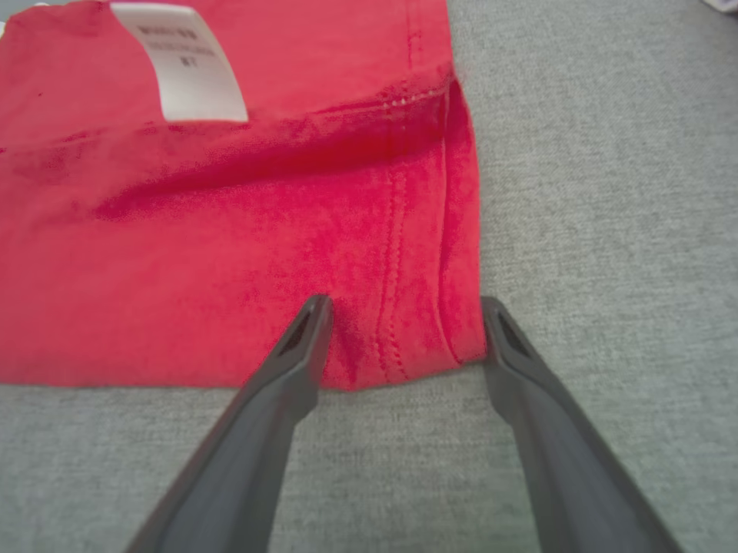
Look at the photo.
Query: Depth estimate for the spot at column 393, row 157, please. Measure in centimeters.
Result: 12.1
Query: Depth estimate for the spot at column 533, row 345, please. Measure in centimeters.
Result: 9.5
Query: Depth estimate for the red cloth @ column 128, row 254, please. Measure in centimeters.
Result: 13.0
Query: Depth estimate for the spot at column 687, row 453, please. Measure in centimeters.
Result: 7.9
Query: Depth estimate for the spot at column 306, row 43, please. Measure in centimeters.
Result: 16.9
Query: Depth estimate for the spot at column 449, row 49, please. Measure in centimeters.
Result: 14.8
